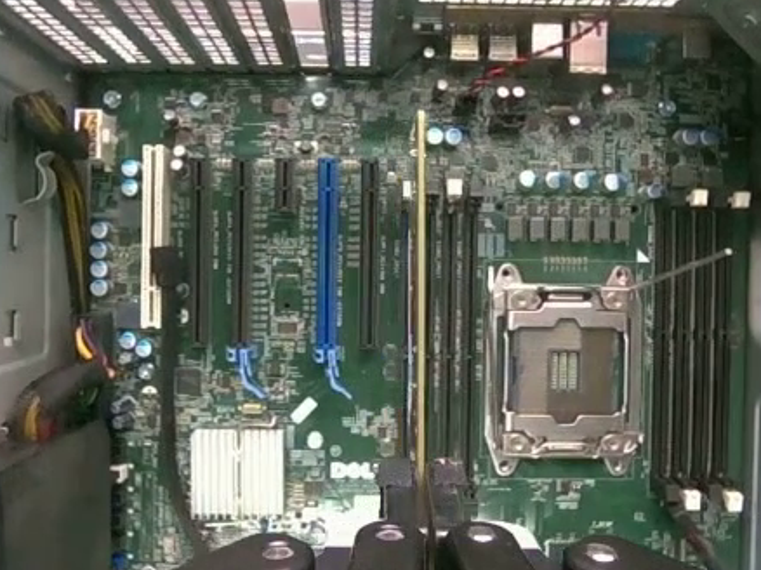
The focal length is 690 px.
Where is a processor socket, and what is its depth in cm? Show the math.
Pixel: (560, 343)
Opposite edges: (563, 285), (563, 457)
Size in pixels = 457 - 285 = 172 px
True size ~ 8.4 cm
Distance = focal length * true size / size in pixels = 690 * 8.4 / 172 = 33.7 cm
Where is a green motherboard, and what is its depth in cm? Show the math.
Pixel: (569, 181)
Opposite edges: (114, 318), (745, 292)
Size in pixels = sqrt((745 - 114)**2 + (318 - 292)**2) = 632 px
True size ~ 30.9 cm
Distance = focal length * true size / size in pixels = 690 * 30.9 / 632 = 33.7 cm
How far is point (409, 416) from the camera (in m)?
0.33
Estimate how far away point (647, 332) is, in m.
0.34
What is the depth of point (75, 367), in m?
0.27
